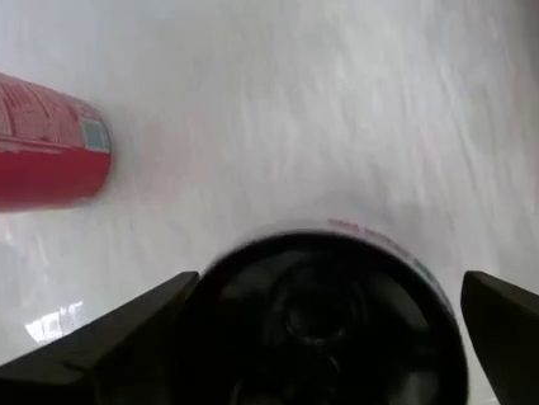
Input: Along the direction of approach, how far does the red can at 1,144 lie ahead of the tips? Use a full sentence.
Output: The approach depth from the fingertips to the red can at 1,144 is about 0.06 meters.
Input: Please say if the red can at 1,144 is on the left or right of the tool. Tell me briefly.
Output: The red can at 1,144 lies to the gripper's left.
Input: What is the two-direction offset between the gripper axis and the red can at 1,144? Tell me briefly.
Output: The gripper should go 0.13 meters left and 0.03 meters up.
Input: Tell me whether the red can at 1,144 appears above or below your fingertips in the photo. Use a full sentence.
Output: In the photo, the red can at 1,144 is above the fingertips.
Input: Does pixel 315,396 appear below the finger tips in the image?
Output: Yes.
